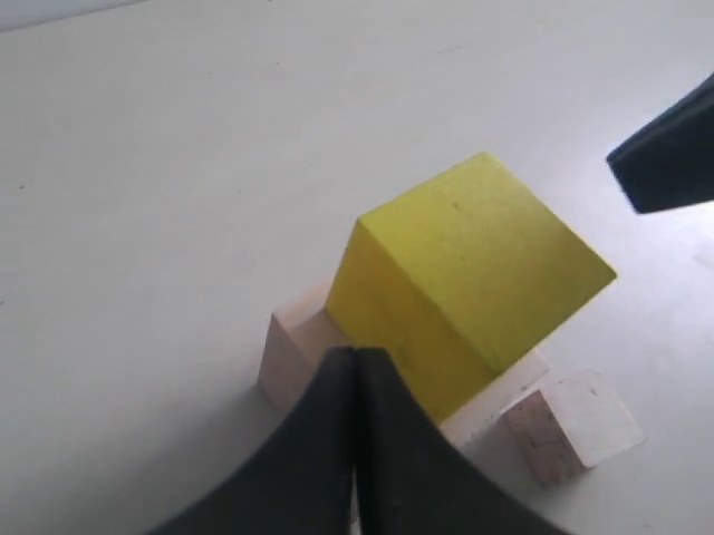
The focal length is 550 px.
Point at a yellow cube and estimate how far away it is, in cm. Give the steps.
Pixel: (460, 273)
Endpoints: (392, 201), (524, 354)
Apparent span = sqrt((524 - 392)**2 + (354 - 201)**2) = 202 px
Actual span ~ 5.5 cm
Distance = focal length * actual span / apparent span = 550 * 5.5 / 202 = 15.0 cm
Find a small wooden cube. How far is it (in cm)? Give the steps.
Pixel: (571, 424)
Endpoints: (521, 451), (620, 400)
Apparent span = sqrt((620 - 521)**2 + (451 - 400)**2) = 111 px
Actual span ~ 5.4 cm
Distance = focal length * actual span / apparent span = 550 * 5.4 / 111 = 26.8 cm
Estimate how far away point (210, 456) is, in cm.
24.5
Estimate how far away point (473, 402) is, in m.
0.198
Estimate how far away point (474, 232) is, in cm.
15.9
